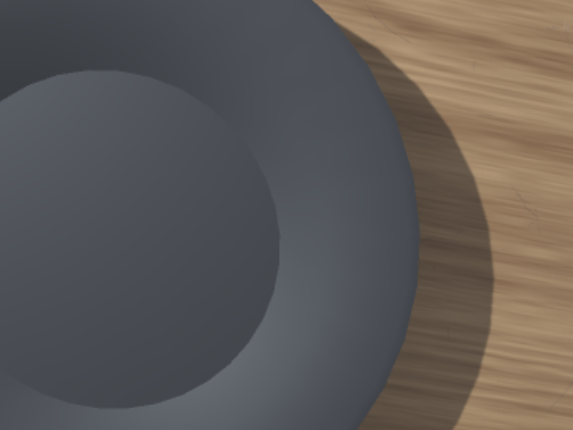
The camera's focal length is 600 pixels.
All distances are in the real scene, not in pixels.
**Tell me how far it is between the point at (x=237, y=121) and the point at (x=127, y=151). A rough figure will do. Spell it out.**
Three centimetres.

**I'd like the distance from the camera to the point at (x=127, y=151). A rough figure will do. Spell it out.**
Seventeen centimetres.

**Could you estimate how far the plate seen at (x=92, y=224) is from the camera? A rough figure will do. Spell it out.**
Seventeen centimetres.

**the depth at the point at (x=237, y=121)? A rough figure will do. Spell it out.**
Seventeen centimetres.

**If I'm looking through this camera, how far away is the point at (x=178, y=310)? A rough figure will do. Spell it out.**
Eighteen centimetres.

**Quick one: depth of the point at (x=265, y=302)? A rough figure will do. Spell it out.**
Eighteen centimetres.

